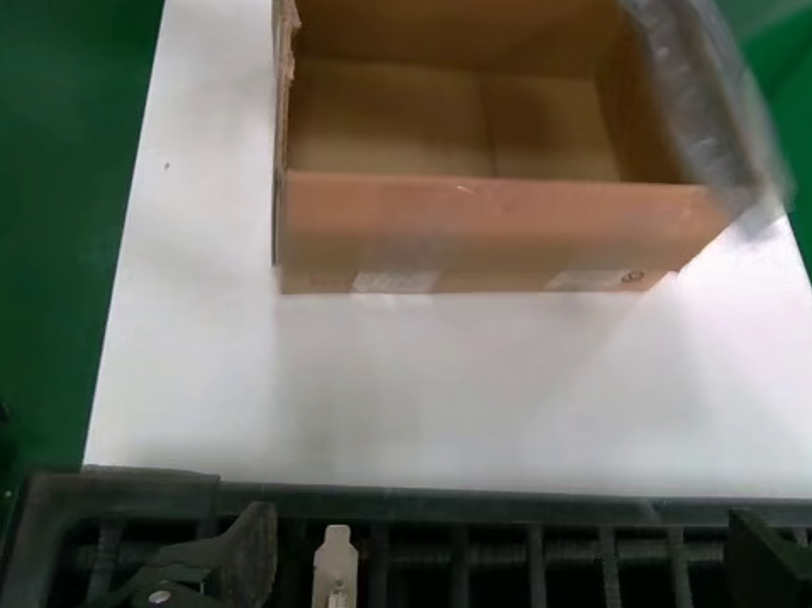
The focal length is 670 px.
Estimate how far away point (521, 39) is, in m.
0.60
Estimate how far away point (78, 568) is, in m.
0.27
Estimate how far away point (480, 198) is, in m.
0.39
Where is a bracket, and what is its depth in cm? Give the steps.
Position in the image: (336, 586)
Edges: (312, 584), (356, 586)
Apparent size = sqrt((356 - 312)^2 + (586 - 584)^2) = 44 px
True size: about 1.9 cm
Distance = focal length * true size / apparent size = 670 * 1.9 / 44 = 28.9 cm
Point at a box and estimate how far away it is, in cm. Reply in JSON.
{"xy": [477, 232], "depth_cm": 42.9}
